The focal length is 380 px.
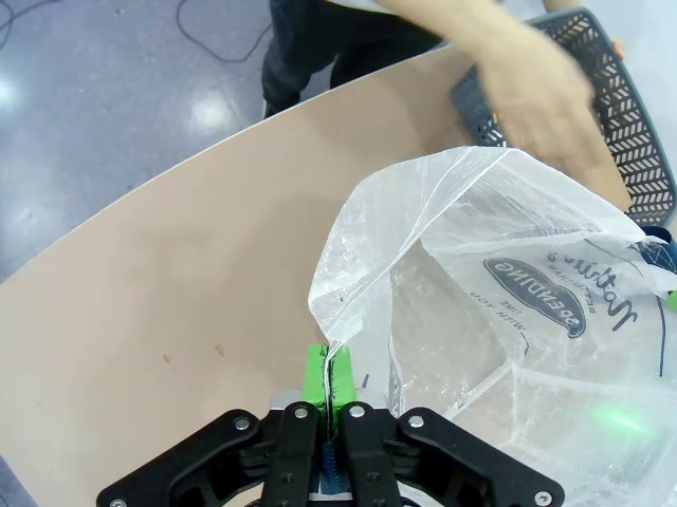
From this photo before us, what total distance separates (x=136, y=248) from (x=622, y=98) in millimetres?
639

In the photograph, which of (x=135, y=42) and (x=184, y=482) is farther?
(x=135, y=42)

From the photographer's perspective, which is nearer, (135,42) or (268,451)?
(268,451)

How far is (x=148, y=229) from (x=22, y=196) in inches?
51.53

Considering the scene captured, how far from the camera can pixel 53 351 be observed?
34.2cm

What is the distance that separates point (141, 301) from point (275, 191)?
18.5cm

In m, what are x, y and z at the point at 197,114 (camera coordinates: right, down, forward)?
(-0.519, -0.532, 1.282)

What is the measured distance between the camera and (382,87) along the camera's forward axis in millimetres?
417

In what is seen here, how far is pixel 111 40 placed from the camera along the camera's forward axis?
1.205 meters

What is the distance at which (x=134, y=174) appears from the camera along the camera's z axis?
1235mm

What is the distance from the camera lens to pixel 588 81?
0.417 m

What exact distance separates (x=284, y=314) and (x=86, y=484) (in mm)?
342

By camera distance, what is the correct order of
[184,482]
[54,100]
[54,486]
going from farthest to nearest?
1. [54,100]
2. [54,486]
3. [184,482]

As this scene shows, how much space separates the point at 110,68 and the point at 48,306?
1.326m

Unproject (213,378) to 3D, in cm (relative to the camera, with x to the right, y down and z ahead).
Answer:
(-13.3, 12.7, 37.9)

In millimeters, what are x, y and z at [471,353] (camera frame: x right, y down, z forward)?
(158, 112, 429)

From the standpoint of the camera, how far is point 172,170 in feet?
1.223

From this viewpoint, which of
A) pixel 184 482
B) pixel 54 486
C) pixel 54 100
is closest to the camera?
pixel 184 482

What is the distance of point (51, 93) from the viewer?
1152 mm

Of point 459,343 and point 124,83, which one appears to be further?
point 124,83

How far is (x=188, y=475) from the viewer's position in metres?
0.079

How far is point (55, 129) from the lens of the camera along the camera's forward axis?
3.810 feet

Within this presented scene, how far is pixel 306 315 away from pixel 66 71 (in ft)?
5.160
